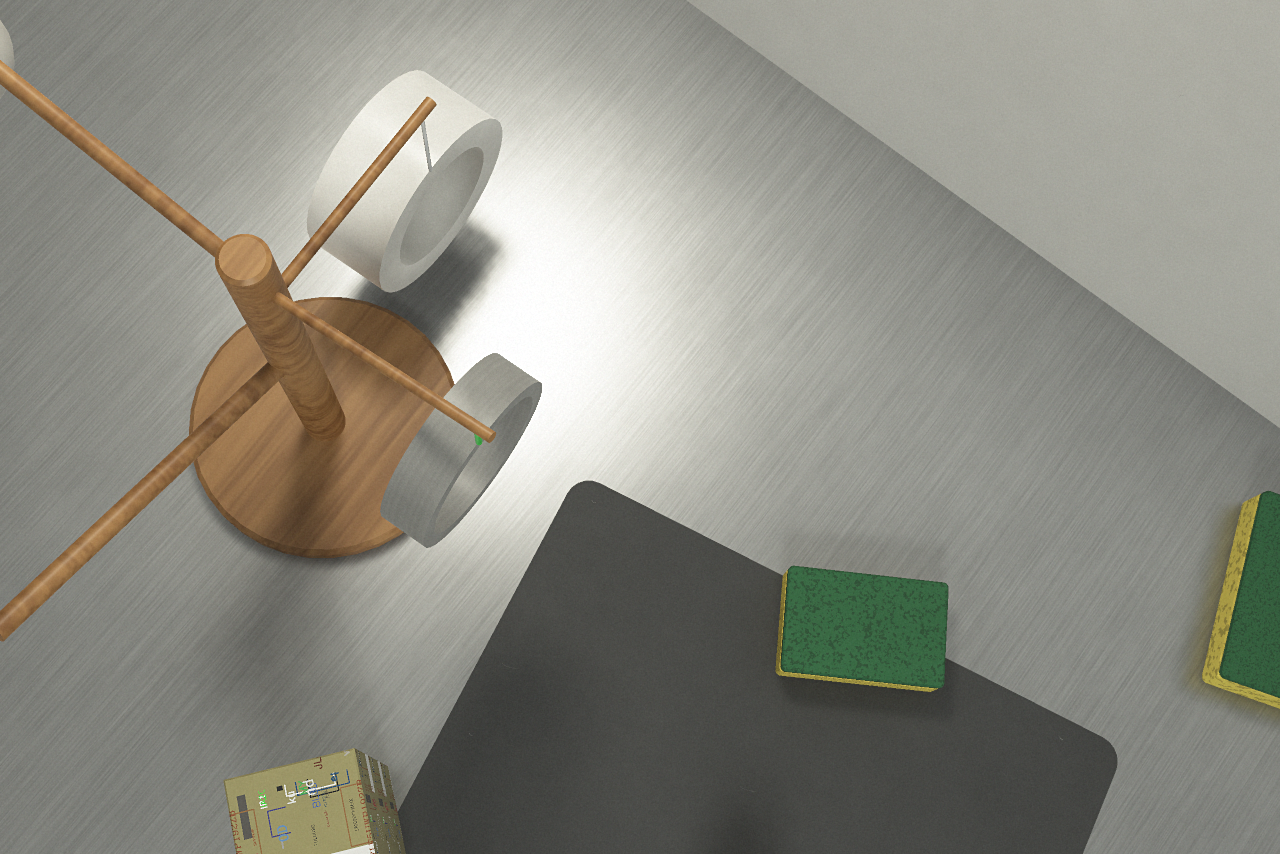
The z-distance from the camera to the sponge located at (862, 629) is 861 mm.
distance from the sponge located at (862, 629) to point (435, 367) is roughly 289 mm
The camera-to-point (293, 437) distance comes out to 882 mm.
